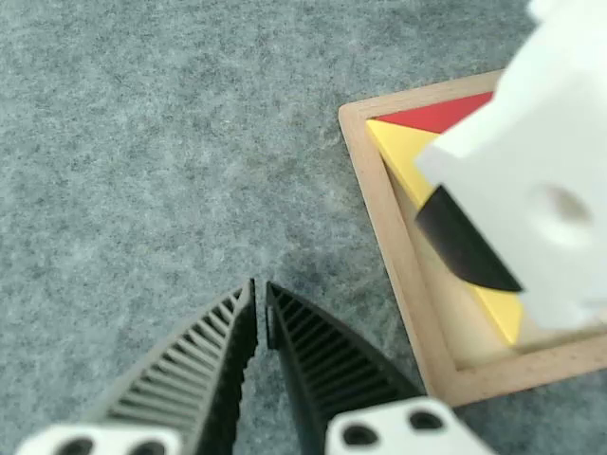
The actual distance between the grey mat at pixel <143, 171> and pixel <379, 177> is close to 10.5 cm.
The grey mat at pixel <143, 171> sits 19.5 cm from the camera.
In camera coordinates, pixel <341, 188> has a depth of 19.2 cm.
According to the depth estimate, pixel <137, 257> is 18.5 cm from the camera.
